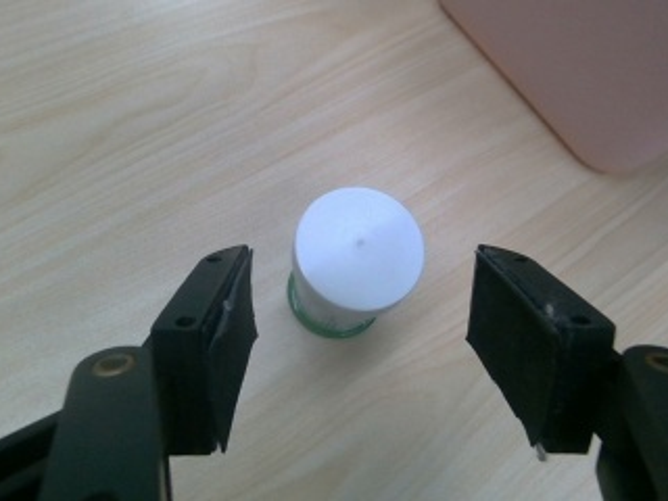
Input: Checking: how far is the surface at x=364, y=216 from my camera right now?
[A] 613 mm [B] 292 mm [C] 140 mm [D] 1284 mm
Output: C
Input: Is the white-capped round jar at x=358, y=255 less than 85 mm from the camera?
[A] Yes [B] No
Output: B
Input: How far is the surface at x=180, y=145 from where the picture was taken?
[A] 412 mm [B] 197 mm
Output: B
